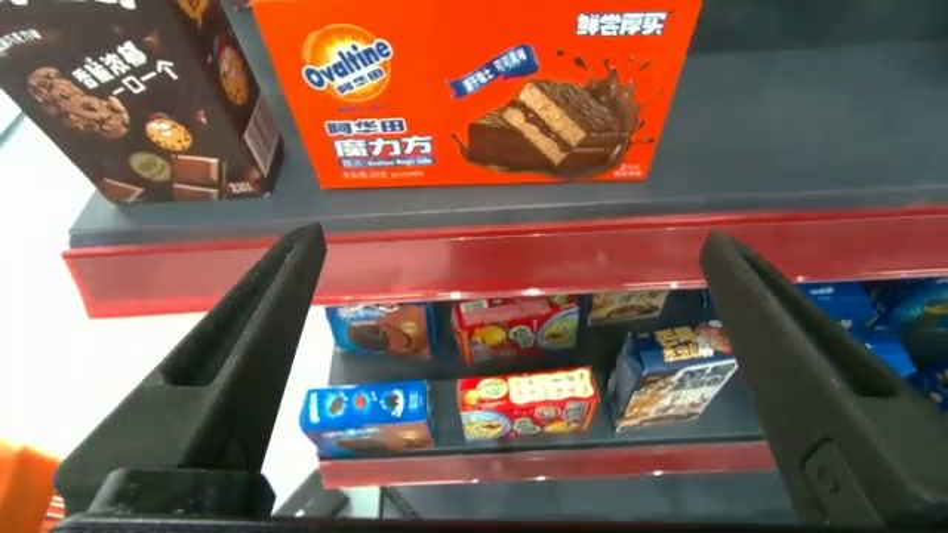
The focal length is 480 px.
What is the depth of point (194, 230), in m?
0.250
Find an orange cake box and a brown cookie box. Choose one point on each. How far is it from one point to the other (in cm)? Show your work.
Orange cake box: pixel (489, 91), depth ≈ 20.9 cm
Brown cookie box: pixel (126, 74), depth ≈ 19.5 cm
Offset across the image ≈ 14.9 cm
Depth offset = 20.9 - 19.5 = 1.4 cm
Straight-line distance = √(offset across the image² + depth offset²) = √(14.9² + 1.4²) = 15.0 cm
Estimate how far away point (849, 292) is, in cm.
53.5
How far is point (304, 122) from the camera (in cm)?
22.0
